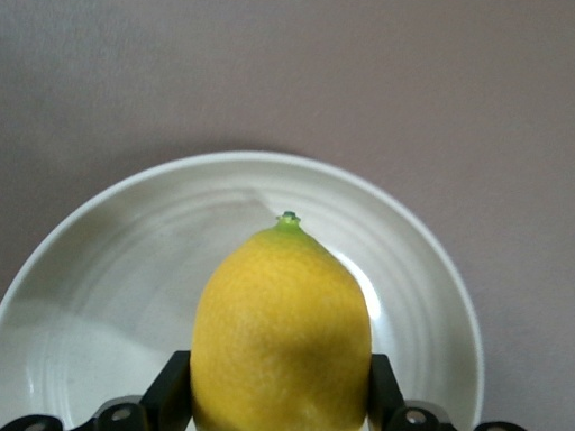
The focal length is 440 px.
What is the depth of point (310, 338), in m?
0.129
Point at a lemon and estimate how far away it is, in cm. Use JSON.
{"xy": [280, 359], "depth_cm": 12.6}
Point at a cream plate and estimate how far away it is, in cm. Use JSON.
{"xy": [96, 312], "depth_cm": 17.6}
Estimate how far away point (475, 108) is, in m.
0.200
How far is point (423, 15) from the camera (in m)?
0.192
